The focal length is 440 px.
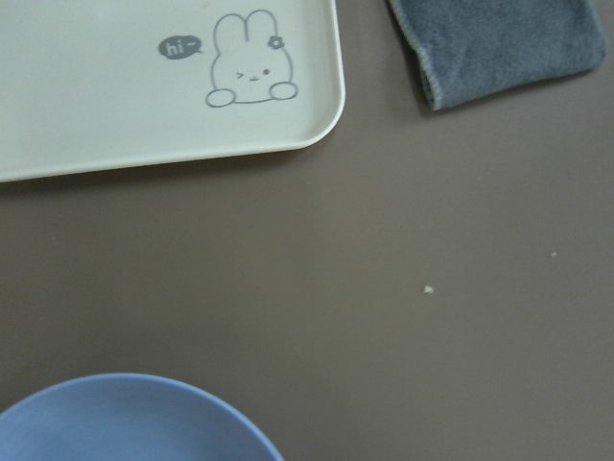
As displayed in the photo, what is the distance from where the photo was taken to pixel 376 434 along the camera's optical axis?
0.278 metres

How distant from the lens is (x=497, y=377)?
0.281m

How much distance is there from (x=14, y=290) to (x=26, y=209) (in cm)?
5.3

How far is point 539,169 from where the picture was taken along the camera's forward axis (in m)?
0.293

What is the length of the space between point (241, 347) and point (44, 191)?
16.5 cm

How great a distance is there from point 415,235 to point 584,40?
16.8 cm

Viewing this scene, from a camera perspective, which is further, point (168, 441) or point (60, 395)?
point (168, 441)

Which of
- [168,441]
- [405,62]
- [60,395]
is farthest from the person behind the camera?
[405,62]

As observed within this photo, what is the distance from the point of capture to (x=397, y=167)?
29.2 cm

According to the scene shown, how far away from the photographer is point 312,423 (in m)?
0.279

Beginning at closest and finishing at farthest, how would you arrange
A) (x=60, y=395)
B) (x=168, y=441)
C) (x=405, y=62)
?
(x=60, y=395) < (x=168, y=441) < (x=405, y=62)

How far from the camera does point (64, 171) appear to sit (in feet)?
0.928

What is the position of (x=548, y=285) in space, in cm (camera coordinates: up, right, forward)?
(-3.7, 15.5, 28.6)

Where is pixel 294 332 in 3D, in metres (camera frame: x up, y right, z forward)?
(-0.066, -0.009, 0.284)

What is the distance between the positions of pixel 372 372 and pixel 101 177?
0.713 feet

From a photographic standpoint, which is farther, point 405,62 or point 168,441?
point 405,62

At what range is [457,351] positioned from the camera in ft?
0.926

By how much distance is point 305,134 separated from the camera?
0.949 ft

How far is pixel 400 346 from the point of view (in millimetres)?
283

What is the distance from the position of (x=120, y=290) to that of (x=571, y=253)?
293 millimetres

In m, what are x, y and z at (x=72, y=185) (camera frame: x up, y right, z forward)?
(0.028, -0.155, 0.292)

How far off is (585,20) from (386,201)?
176mm

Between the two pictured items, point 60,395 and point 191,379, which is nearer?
point 60,395
